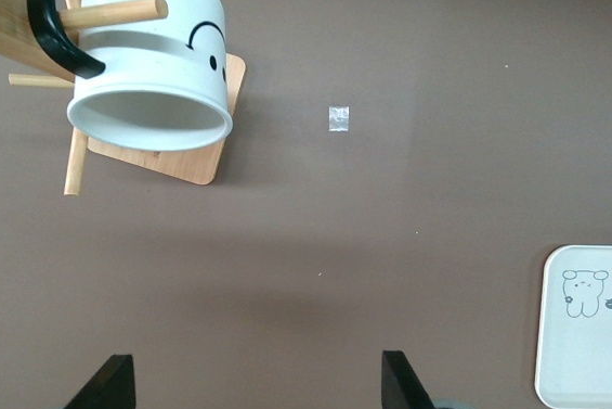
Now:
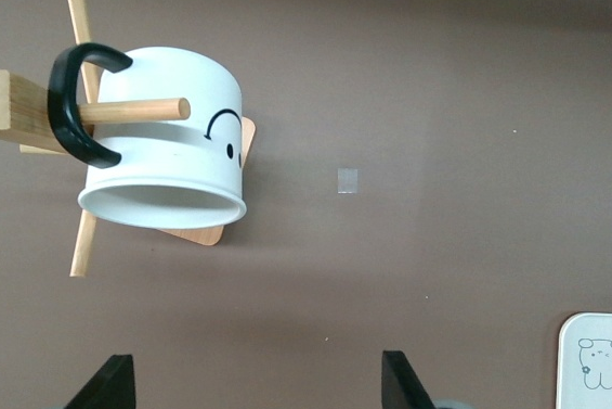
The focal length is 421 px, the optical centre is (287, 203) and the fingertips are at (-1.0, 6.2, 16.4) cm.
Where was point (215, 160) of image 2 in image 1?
[199, 70]
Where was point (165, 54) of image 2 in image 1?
out of view
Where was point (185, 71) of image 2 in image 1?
out of view
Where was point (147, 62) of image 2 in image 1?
out of view
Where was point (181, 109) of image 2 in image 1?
[158, 7]
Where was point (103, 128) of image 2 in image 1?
[86, 39]
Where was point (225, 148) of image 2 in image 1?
[208, 59]
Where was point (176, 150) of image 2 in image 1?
[158, 58]
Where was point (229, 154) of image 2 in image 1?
[212, 66]
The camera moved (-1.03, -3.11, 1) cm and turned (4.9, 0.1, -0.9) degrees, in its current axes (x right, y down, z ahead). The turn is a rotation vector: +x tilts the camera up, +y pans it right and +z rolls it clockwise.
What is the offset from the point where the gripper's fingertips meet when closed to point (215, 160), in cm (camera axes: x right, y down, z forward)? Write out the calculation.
In image 1: (199, 70)
Lens distortion: small
With the camera's turn undone = (199, 70) rotated by (-4.9, -0.1, 0.9) degrees = (202, 107)
Shift in y = 107 - 160 = -53 px
Pixels from centre = 107 - 203 = -96 px
Depth = (focal length × move down - pixels from centre × move ahead) / shift = (421 × (-3.11) - (-96) × 1) / (-53) = (-1309.31 - (-96)) / (-53) = -1213.31 / (-53) = 22.9 cm
Right of the camera = (x - centre x) × depth / focal length = (215 - 287) × 22.9 / 421 = -3.9 cm
Down from the camera = (y - centre y) × depth / focal length = (160 - 203) × 22.9 / 421 = -2.3 cm
Offset = (right, down, depth) - fingertips = (-3.9, -2.3, 22.9) - (-1.0, 6.2, 16.4) = (-2.9, -8.5, 6.5) cm
Between the fingers? no
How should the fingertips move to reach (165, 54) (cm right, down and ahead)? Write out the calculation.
In image 1: out of view, so can't triangulate
Depth ≈ 23.5 cm
Right of the camera = (x - centre x) × depth / focal length = (165 - 287) × 23.5 / 421 = -6.8 cm
Down from the camera = (y - centre y) × depth / focal length = (54 - 203) × 23.5 / 421 = -8.3 cm
Offset = (right, down, depth) - fingertips = (-6.8, -8.3, 23.5) - (-1.0, 6.2, 16.4) = (-5.8, -14.5, 7.1) cm
Between the fingers? no
